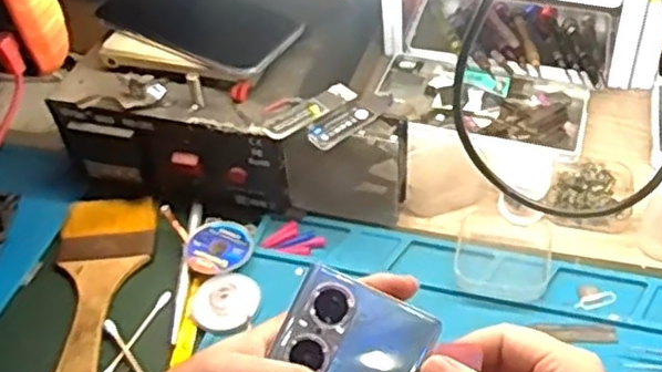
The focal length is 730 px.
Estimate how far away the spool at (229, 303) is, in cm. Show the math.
Edge pixels: (189, 303), (260, 303)
Actual size ≈ 4.6 cm
Size in pixels = 260 - 189 = 71 px
Depth = focal length * actual size / size in pixels = 730 * 4.6 / 71 = 47.3 cm
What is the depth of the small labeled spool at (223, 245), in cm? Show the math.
Edge pixels: (184, 248), (254, 248)
Actual size ≈ 4.8 cm
Size in pixels = 254 - 184 = 70 px
Depth = focal length * actual size / size in pixels = 730 * 4.8 / 70 = 50.1 cm
